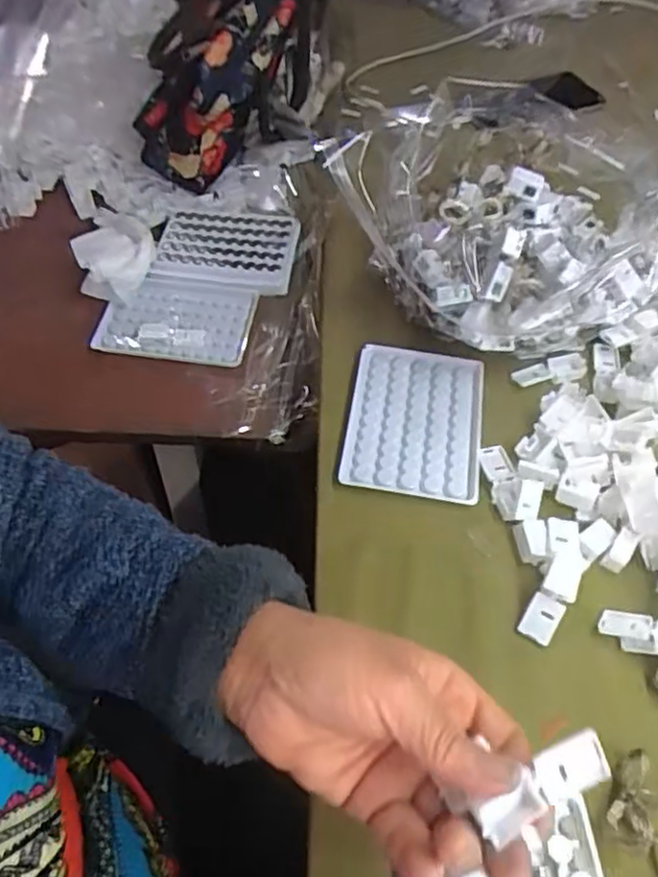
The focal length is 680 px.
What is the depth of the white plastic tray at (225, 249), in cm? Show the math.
Edge pixels: (162, 233), (295, 258)
Real span: about 12.6 cm
Span in the image = sqrt((295 - 162)^2 + (258 - 233)^2) = 135 px
Depth = focal length * real span / span in the image = 680 * 12.6 / 135 = 63.5 cm
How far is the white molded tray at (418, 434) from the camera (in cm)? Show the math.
Edge pixels: (429, 352), (404, 496)
Real span: about 10.5 cm
Span in the image = sqrt((429 - 404)^2 + (496 - 352)^2) = 146 px
Depth = focal length * real span / span in the image = 680 * 10.5 / 146 = 48.9 cm
